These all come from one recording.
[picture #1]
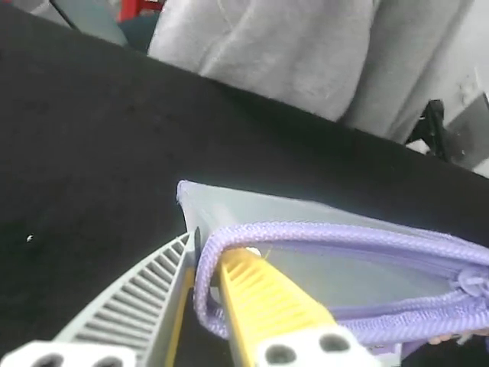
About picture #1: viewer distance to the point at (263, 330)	8.5 cm
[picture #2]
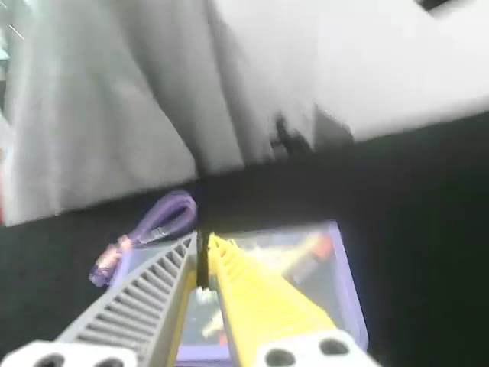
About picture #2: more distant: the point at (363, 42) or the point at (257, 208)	the point at (363, 42)
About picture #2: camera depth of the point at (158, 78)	48.4 cm
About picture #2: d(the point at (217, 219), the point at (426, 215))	23.5 cm
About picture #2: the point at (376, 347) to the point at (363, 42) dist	91.7 cm
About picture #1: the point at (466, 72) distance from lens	137.5 cm
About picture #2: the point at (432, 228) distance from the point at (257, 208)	19.2 cm
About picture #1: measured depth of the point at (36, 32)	40.0 cm
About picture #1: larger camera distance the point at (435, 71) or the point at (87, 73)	the point at (435, 71)
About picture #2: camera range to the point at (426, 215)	38.1 cm
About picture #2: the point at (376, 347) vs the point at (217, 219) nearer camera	the point at (376, 347)
